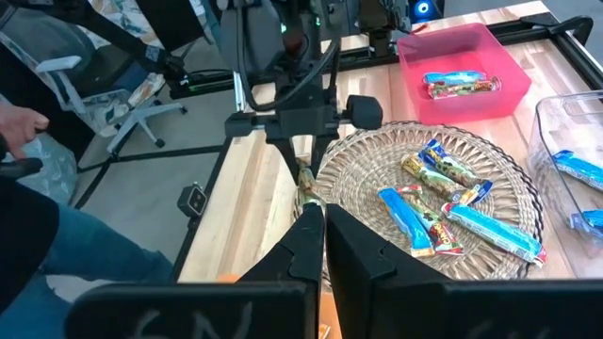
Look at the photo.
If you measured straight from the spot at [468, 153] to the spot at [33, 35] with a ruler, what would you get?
263.1cm

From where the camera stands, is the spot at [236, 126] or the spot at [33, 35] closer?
the spot at [236, 126]

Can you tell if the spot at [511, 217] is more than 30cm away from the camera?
yep

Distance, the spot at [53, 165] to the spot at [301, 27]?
250.3cm

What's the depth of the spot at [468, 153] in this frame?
52.7cm

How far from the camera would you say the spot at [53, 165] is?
212.1cm

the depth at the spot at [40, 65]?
183.2cm

